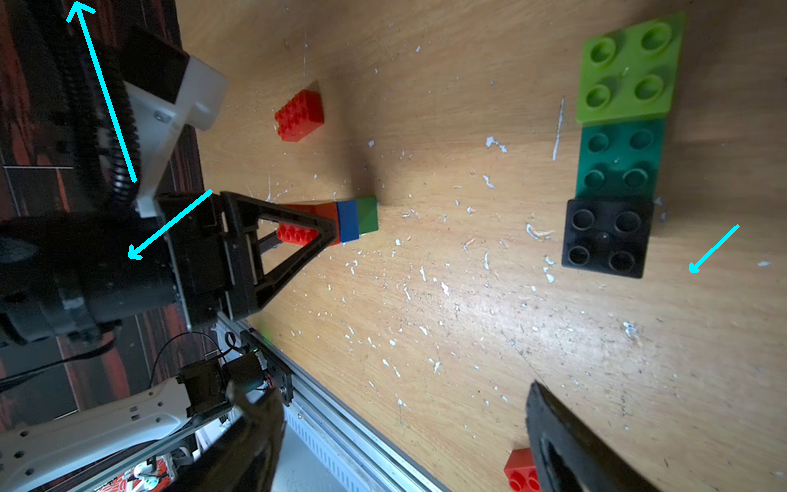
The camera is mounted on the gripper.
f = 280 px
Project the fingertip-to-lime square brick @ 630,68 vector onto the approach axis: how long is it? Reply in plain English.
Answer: Depth-wise, along the approach, the lime square brick @ 630,68 lies in front of the fingers by 6.4 centimeters.
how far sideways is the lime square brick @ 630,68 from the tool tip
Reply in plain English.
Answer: Lining my fingers up with the lime square brick @ 630,68 takes a sideways move of 9.0 centimeters right.
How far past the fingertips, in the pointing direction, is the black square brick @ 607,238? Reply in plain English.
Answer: Along the gripper's pointing direction, the black square brick @ 607,238 lies ahead of the fingertips by 4.9 centimeters.
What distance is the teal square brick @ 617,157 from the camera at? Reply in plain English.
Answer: The teal square brick @ 617,157 lies at roughly 13.0 centimeters from the camera.
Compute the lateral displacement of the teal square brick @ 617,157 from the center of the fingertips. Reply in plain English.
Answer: Seen from the wrist camera, the teal square brick @ 617,157 is offset from the fingertips by 10.2 centimeters right.
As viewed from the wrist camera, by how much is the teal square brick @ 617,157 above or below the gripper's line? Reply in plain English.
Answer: The up/down offset of the teal square brick @ 617,157 from the tool axis, in the gripper's frame, is 6.4 centimeters up.
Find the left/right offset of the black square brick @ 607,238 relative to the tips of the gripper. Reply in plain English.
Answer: The lateral offset of the black square brick @ 607,238 from the gripper fingertips is 9.2 centimeters right.
